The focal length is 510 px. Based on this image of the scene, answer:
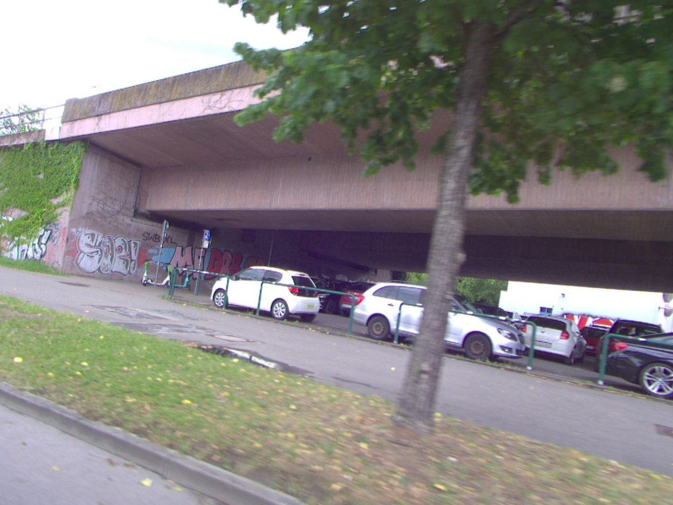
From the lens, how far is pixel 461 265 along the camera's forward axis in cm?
433

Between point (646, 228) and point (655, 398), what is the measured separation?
24.6 feet

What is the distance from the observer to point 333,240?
3291 cm

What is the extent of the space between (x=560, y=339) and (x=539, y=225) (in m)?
3.49

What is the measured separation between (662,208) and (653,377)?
5.25 m

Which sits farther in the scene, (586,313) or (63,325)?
(586,313)

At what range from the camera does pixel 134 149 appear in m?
21.5

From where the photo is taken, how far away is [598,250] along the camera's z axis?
24212 mm

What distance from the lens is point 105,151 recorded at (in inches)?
880

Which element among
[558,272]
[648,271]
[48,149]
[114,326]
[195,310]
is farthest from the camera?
[558,272]

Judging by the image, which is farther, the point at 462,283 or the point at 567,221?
the point at 567,221

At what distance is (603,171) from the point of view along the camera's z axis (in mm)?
5256

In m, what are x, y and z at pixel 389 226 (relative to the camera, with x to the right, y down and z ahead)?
(2.02, -0.96, 20.38)

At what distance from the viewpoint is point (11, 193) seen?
23.7 metres

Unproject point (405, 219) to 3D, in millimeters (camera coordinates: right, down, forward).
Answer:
(2442, -1117, 18587)

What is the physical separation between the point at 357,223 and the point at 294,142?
1504 centimetres

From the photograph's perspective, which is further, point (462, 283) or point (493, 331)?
point (493, 331)

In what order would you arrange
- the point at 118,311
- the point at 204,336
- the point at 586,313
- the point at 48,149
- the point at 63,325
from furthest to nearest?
the point at 586,313 → the point at 48,149 → the point at 118,311 → the point at 204,336 → the point at 63,325

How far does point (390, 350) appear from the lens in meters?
11.2

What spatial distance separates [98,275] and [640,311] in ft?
139

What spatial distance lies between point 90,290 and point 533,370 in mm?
13134

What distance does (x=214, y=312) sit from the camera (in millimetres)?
14469

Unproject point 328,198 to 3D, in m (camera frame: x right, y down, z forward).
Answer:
(-0.34, -1.85, 18.51)
